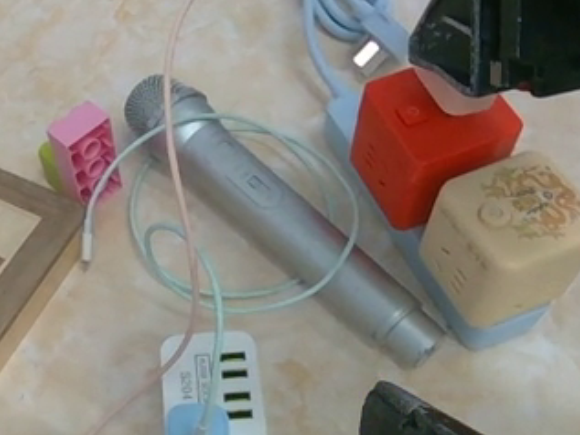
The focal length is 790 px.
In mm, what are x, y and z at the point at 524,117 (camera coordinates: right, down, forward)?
(142, -61, 545)

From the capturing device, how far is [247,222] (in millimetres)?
457

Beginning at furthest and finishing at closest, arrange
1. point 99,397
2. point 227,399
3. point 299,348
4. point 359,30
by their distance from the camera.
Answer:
point 359,30, point 299,348, point 99,397, point 227,399

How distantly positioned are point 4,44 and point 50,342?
0.835 feet

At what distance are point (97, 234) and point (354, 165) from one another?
156mm

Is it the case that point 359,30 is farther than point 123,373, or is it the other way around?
point 359,30

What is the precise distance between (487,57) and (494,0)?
0.02 m

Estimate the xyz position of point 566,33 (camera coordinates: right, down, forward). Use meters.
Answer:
(0.096, -0.065, 0.318)

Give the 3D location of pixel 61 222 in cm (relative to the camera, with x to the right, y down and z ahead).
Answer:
(-13.3, 0.2, 44.8)

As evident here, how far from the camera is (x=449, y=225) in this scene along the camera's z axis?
1.313 feet

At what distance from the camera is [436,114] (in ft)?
1.39

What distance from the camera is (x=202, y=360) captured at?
1.298 ft

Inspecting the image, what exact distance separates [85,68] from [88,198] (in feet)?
0.41

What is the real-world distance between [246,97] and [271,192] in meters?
0.12

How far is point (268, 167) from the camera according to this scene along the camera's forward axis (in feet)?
1.67

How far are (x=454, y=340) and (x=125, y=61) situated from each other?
0.29 m

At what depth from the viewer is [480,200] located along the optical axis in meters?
0.40

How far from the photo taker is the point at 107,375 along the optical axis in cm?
41.8

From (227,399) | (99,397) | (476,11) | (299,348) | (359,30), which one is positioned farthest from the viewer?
(359,30)

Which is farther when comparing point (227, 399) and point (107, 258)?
point (107, 258)

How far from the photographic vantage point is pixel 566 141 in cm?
53.6

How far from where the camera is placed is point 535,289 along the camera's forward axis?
0.40 m

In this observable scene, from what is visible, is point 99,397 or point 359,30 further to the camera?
point 359,30
